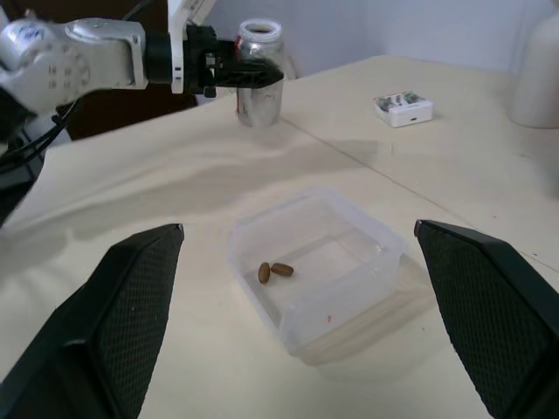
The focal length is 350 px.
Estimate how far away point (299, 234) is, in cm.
31.8
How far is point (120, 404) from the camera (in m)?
0.06
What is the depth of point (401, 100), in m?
0.50
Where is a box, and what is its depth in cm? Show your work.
Pixel: (342, 252)
Edges: (248, 298), (377, 220)
Size in pixels = sqrt((377 - 248)^2 + (298 - 220)^2) = 151 px
Physical size ≈ 13.1 cm
Distance from the camera = focal length * physical size / size in pixels = 350 * 13.1 / 151 = 30.4 cm
